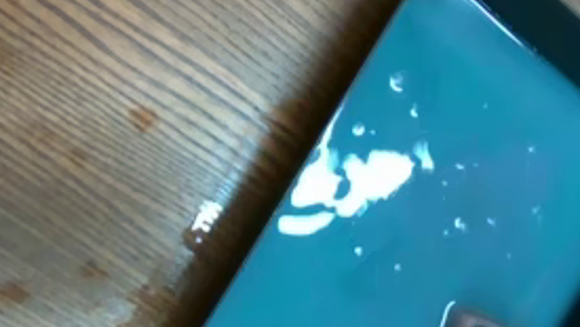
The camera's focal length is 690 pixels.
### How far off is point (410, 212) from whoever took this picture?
It's 32.8 centimeters away.

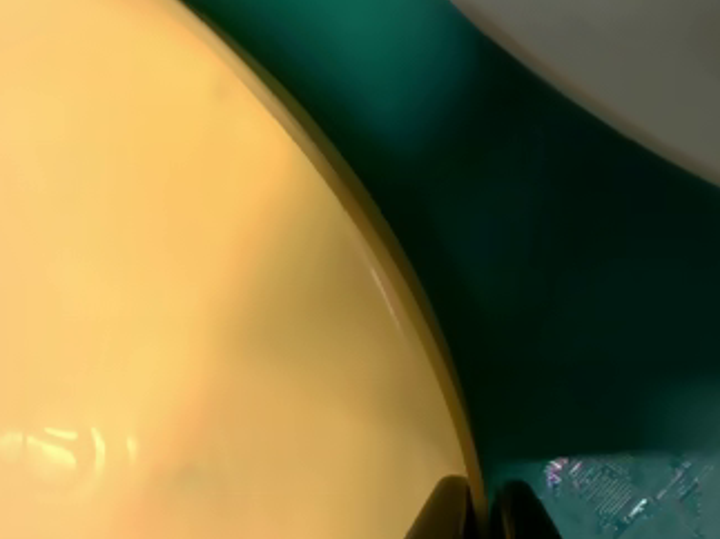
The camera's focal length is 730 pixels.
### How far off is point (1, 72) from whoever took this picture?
It's 11.5 centimeters away.

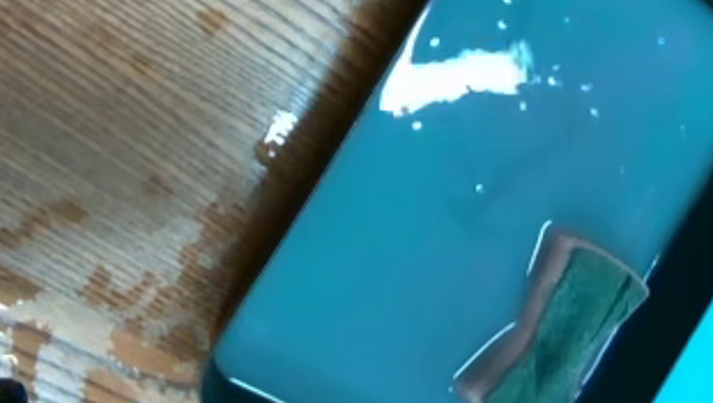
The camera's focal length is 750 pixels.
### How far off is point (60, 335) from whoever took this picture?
It's 30.3 centimeters away.

